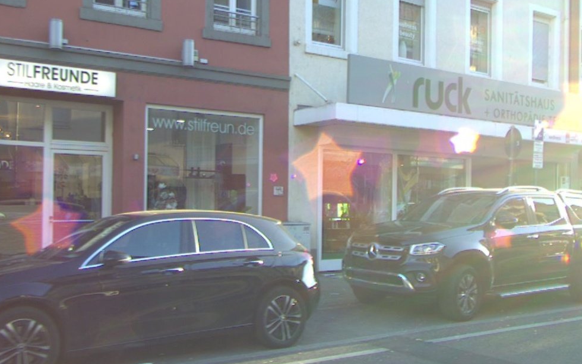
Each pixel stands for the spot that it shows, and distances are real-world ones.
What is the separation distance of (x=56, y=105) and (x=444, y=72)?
25.7 ft

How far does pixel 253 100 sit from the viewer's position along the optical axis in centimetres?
1123

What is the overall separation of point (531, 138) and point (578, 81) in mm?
7090

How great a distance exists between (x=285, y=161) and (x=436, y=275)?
455 centimetres

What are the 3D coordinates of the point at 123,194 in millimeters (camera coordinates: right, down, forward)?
(-2855, 203, 9666)

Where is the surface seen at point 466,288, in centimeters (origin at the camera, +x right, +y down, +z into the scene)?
(234, 140, 828)

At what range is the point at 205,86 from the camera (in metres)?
10.6

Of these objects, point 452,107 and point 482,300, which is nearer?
point 482,300

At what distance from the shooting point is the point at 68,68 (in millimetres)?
8913

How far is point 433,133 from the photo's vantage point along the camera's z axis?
13557mm

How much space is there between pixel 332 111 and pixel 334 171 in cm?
209

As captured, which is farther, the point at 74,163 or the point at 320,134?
the point at 74,163

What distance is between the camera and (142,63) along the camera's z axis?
9.80 m

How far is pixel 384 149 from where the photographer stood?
13384mm

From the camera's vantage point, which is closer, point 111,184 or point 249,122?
point 111,184

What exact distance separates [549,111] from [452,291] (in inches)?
331

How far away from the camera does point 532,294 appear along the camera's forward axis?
1001 centimetres

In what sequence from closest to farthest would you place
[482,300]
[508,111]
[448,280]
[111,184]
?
[448,280], [482,300], [111,184], [508,111]

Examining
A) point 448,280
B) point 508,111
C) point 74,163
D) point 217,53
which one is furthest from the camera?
point 74,163

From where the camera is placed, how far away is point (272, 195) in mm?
11500

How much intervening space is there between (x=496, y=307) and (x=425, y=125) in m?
4.99

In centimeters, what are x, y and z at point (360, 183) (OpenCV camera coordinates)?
(149, 3, 1321)

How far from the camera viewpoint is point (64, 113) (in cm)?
1168
